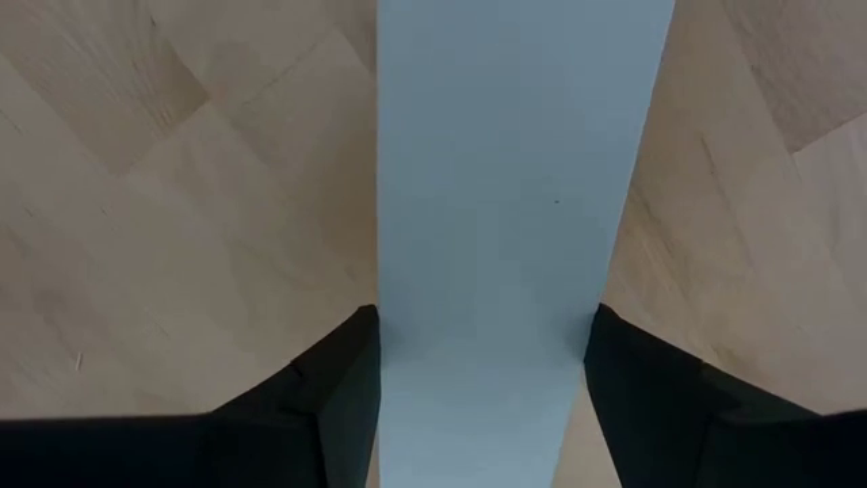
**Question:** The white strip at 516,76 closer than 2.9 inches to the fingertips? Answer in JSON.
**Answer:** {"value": true}

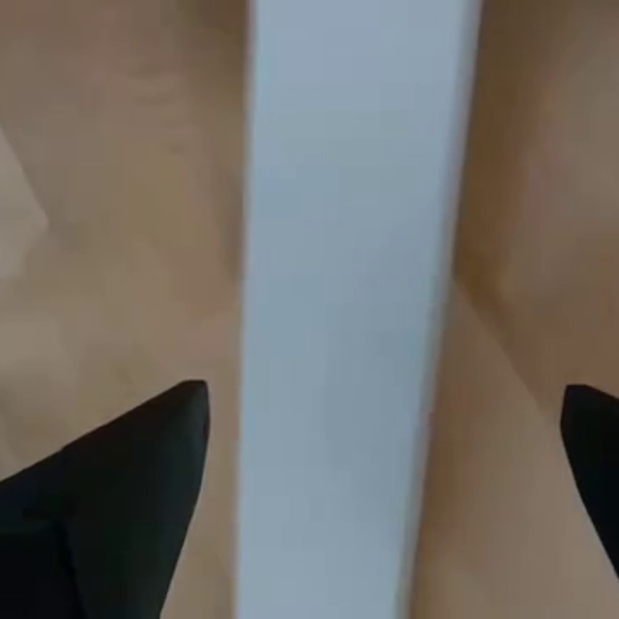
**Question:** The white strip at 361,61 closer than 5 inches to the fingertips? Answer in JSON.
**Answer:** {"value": true}

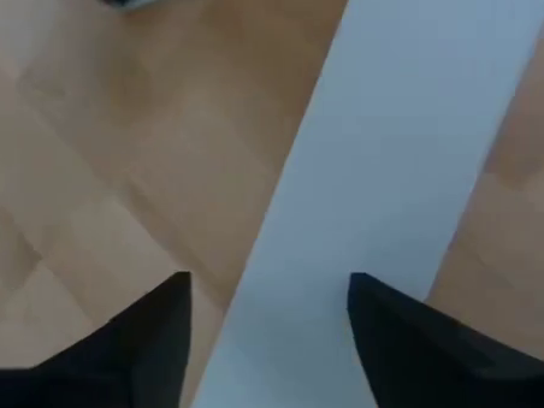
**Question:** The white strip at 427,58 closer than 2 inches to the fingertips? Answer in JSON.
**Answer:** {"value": false}

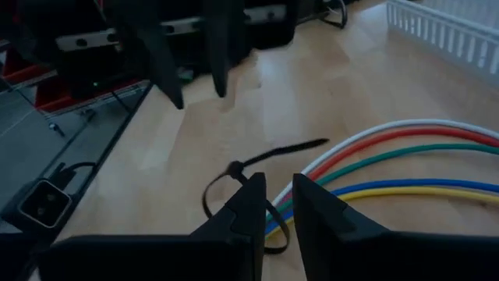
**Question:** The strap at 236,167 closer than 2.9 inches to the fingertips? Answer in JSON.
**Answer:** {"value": false}

